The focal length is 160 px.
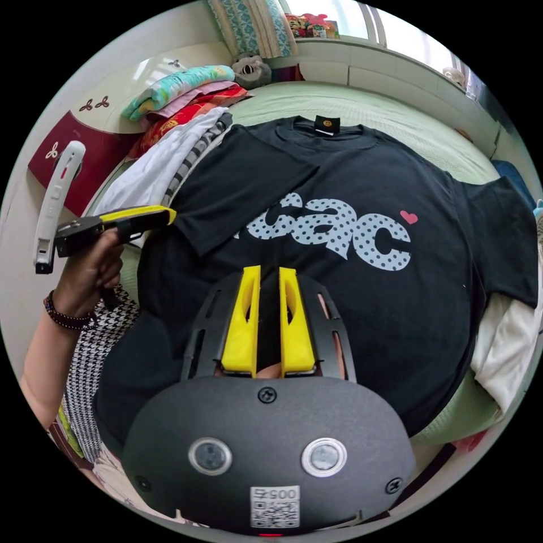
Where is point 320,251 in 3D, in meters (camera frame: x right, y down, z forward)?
(0.059, -0.030, 0.196)

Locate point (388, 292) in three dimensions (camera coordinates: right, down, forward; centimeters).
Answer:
(14.1, 2.2, 16.4)

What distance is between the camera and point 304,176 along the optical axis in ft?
0.795

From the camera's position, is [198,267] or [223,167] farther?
[223,167]

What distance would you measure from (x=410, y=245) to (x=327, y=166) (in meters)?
0.198

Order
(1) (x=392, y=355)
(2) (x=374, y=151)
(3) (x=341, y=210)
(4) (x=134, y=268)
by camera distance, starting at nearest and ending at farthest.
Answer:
(1) (x=392, y=355)
(3) (x=341, y=210)
(2) (x=374, y=151)
(4) (x=134, y=268)

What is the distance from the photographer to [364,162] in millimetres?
238

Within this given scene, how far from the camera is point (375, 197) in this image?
0.691 feet

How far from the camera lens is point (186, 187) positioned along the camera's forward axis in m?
0.274

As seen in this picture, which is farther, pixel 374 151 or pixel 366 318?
pixel 374 151

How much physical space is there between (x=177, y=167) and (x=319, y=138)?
326mm

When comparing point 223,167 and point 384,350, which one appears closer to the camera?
point 384,350

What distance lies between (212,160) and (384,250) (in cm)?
38.4

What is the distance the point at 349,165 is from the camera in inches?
9.41

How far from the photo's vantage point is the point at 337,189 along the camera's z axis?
225 millimetres

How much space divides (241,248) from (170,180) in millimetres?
245

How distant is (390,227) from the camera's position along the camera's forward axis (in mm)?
192

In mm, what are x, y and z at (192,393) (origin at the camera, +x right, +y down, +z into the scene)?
(-30, 43, 43)

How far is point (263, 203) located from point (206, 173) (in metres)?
0.171

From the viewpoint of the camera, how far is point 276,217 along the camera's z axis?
0.738 ft

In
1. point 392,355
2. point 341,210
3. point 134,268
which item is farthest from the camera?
point 134,268

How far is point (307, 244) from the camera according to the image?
8.02 inches

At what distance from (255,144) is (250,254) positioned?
28.5cm
